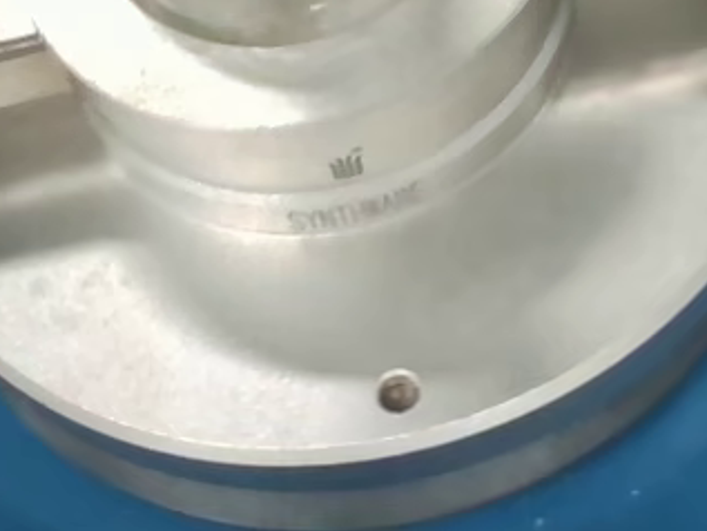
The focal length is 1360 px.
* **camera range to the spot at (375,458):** 18.4 cm.
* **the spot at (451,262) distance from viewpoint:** 19.7 cm.
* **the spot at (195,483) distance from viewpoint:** 20.1 cm.
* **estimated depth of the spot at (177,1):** 18.4 cm.
